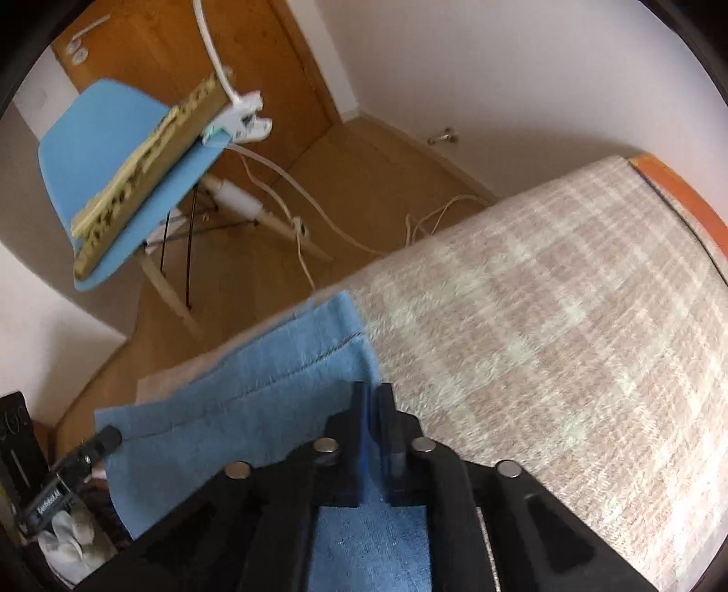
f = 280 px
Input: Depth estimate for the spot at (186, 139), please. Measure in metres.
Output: Approximately 0.257 metres.
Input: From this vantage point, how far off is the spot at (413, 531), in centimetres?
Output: Approximately 8.7 centimetres.
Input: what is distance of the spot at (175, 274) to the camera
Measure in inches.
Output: Approximately 36.3 inches.
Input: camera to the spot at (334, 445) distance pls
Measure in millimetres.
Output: Approximately 76 millimetres.
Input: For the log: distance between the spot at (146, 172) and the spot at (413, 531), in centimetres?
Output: Approximately 41.2 centimetres.
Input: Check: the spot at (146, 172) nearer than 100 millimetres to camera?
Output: No.
